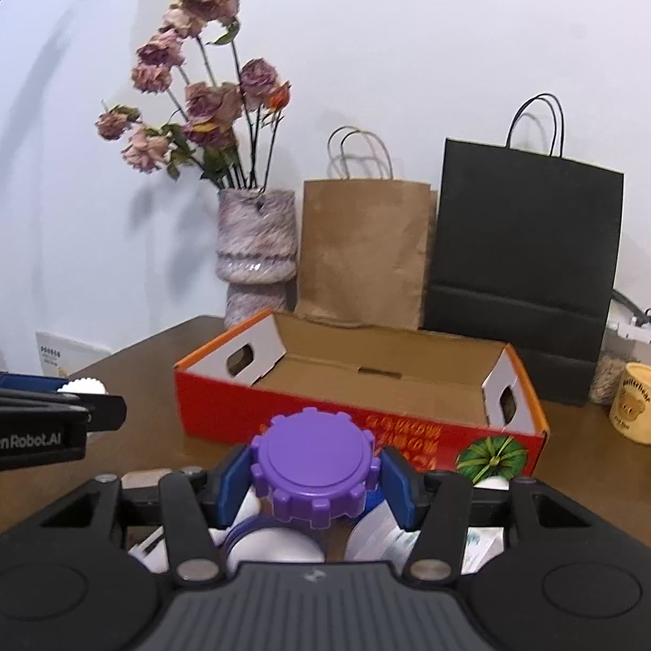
What's the distance to the purple-lidded jar from the camera position?
[a] 24.4 cm
[b] 43.6 cm
[c] 13.7 cm
c
I'm wondering whether the purple-lidded jar is less wide than 6 cm.
[a] No
[b] Yes
b
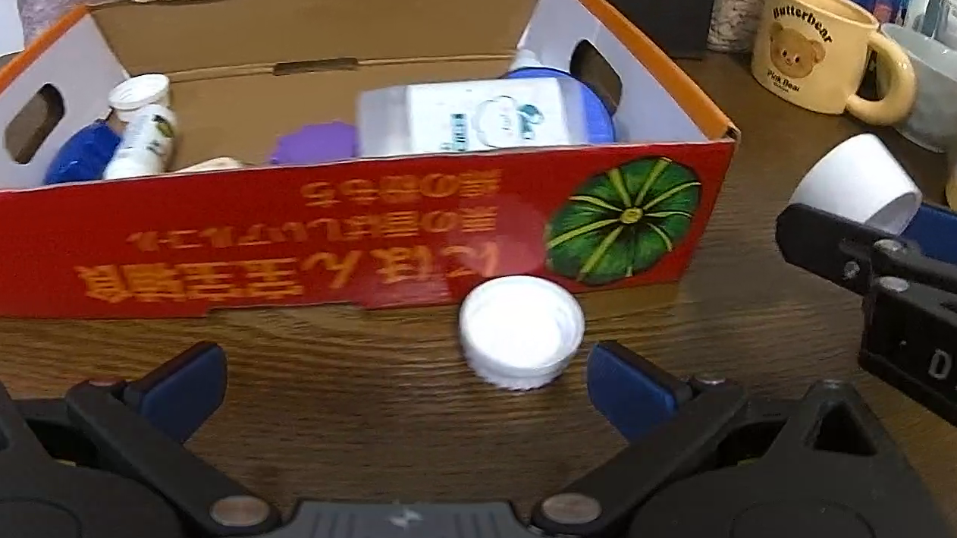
What's the distance to the small white bottle from the camera position?
[a] 26.4 cm
[b] 41.1 cm
a
I'm wondering whether the white screw cap is less wide than 2 cm.
[a] Yes
[b] No
b
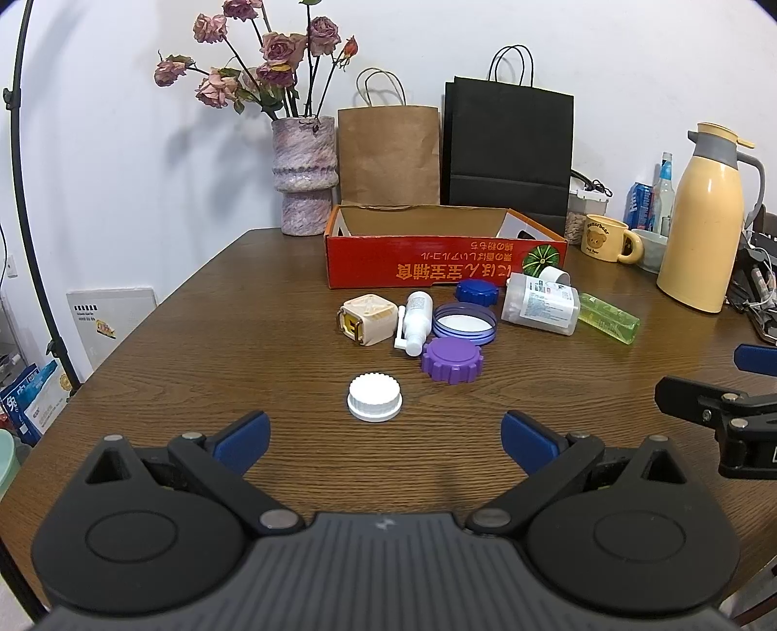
What's the distance to the brown paper bag at 389,156 from the camera position?
[a] 36.4 cm
[b] 237.0 cm
[c] 67.9 cm
[d] 126.9 cm
c
I'm wondering whether the purple cap at 452,359 is less wide than 10 cm.
[a] No
[b] Yes
b
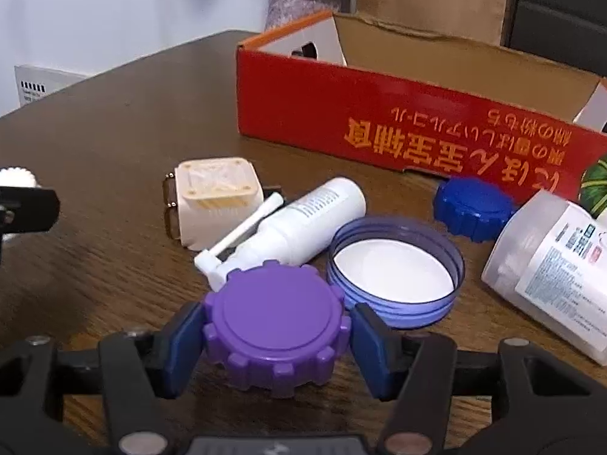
What's the distance to the purple cap from the camera position?
[a] 13.8 cm
[b] 7.7 cm
a
